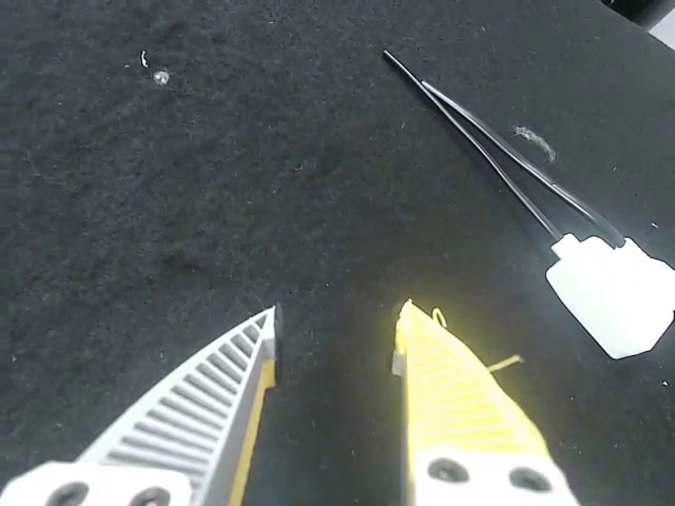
Would you say the surface at 332,108 sits under 45 cm away from the camera? Yes or no?
yes
Relative to the surface at 369,308, how far back does the surface at 527,61 sit? Answer in a sentence.
The surface at 527,61 sits 8.9 cm further back.
Depth estimate for the surface at 566,64, please. Tell me briefly.
28.8 cm.
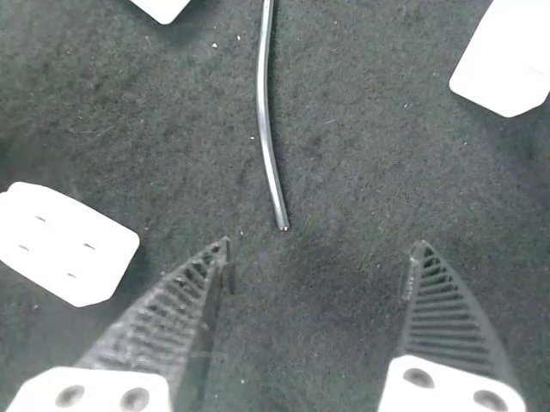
Would you say the surface at 436,321 sits under 5.4 cm away from the camera? Yes or no?
no
Depth estimate for the surface at 351,150, please. Tell me briefly.
15.5 cm.
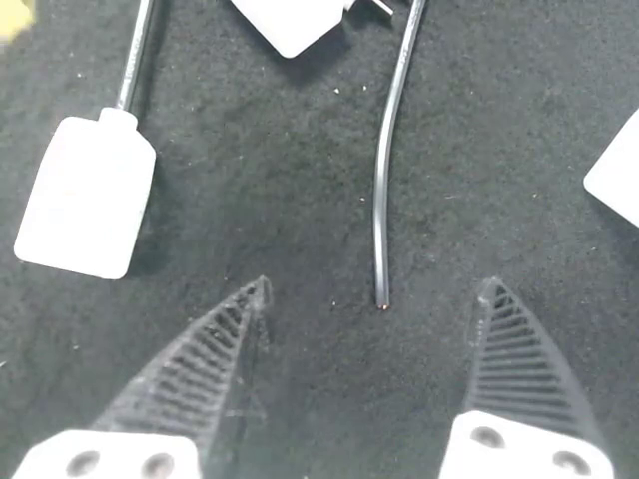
Would you say the surface at 179,187 sits under 40 cm away from the camera? Yes or no?
yes
Depth estimate for the surface at 538,76, please. Tell me briefly.
17.2 cm.
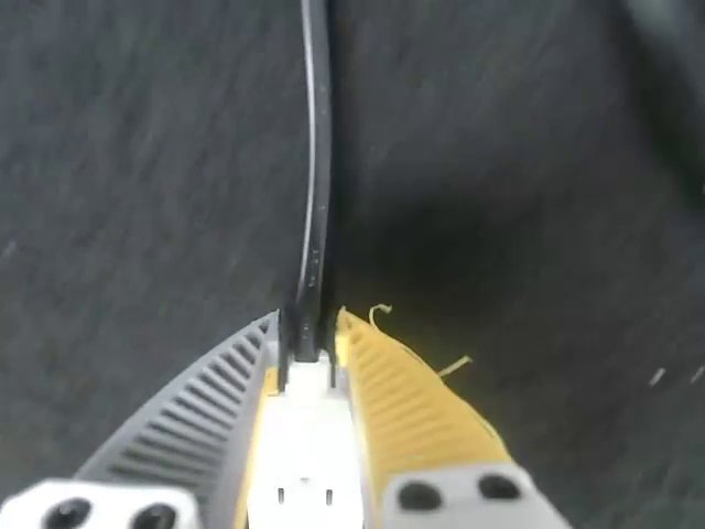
Would you say the surface at 153,196 sits under 8 cm away from the camera? Yes or no?
no
Depth estimate for the surface at 67,447, please. Tell me briefly.
16.0 cm.
